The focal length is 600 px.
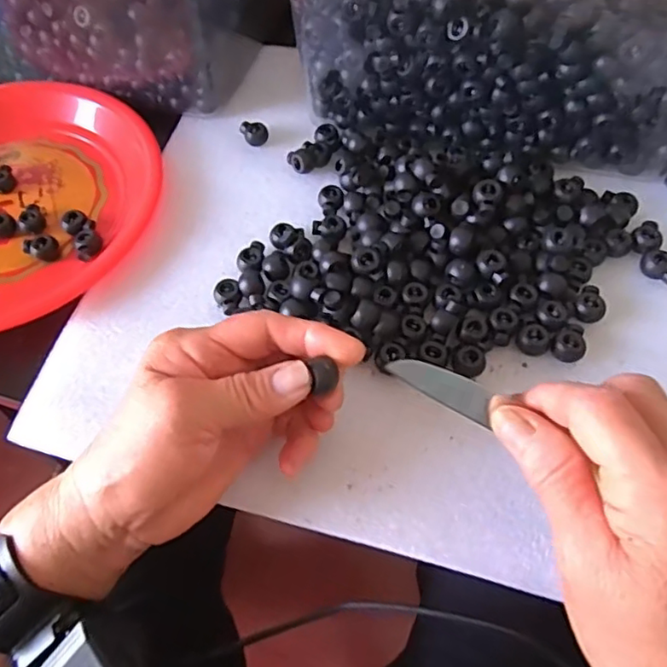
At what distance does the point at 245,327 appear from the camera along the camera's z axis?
282 millimetres

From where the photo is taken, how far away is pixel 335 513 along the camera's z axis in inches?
12.10

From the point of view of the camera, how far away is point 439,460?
1.062 feet

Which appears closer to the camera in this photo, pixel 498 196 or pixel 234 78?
pixel 498 196

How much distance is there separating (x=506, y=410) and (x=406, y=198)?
0.170m

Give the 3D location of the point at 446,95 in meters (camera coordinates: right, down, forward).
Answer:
(0.075, -0.160, 0.394)

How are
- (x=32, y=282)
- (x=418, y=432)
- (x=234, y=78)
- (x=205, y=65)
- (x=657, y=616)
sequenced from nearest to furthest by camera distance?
(x=657, y=616), (x=418, y=432), (x=32, y=282), (x=205, y=65), (x=234, y=78)

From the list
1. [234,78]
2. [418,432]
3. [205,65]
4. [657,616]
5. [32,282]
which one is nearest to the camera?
[657,616]

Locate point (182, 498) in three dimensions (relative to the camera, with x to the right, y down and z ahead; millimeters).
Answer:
(-69, 73, 272)

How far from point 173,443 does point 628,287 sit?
0.933 ft

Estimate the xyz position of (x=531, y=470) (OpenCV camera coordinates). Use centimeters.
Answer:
(7.9, 5.4, 25.8)

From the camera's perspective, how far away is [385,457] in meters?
0.322

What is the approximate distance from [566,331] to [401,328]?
0.092 m

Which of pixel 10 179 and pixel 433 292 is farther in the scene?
pixel 10 179

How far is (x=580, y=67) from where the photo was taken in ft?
1.176

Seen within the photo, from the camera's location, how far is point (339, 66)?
389 mm

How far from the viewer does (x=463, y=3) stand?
0.338 metres

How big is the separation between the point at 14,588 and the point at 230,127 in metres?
0.328

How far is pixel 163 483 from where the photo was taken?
0.257m

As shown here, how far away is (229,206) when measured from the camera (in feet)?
1.317

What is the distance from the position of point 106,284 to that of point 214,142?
143mm

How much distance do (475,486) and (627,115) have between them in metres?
0.245

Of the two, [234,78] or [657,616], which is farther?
[234,78]
